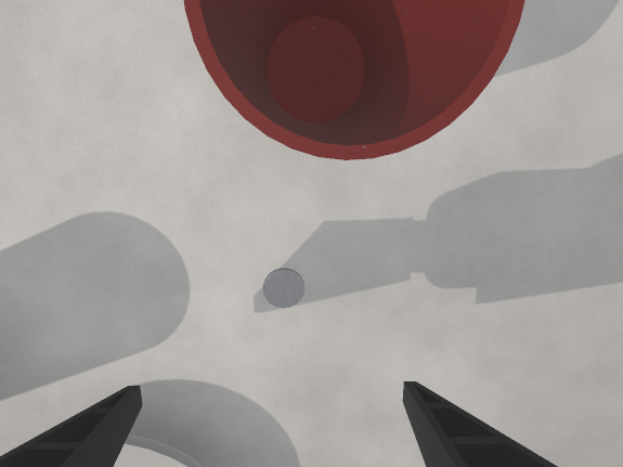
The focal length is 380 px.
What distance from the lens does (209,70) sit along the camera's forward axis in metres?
0.075

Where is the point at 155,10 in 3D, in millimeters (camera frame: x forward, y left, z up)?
(150, 63, 89)

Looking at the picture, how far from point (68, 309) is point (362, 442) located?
0.548ft

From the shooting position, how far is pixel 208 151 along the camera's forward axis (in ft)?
0.536

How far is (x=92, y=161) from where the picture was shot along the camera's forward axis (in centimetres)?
16.0

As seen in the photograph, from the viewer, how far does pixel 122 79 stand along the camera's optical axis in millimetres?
154

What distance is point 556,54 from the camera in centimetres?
16.7

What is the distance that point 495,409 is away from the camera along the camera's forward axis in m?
0.205

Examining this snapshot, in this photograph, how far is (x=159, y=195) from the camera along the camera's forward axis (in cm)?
16.6

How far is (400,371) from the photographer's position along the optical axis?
0.195 metres

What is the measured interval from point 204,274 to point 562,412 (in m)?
0.205

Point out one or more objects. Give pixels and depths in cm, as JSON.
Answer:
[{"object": "coin", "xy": [283, 287], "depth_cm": 17.8}, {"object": "cup", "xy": [352, 41], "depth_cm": 15.5}]

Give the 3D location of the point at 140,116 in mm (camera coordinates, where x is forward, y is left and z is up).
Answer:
(158, 73, 50)

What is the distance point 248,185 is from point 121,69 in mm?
70

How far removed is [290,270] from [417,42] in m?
0.104
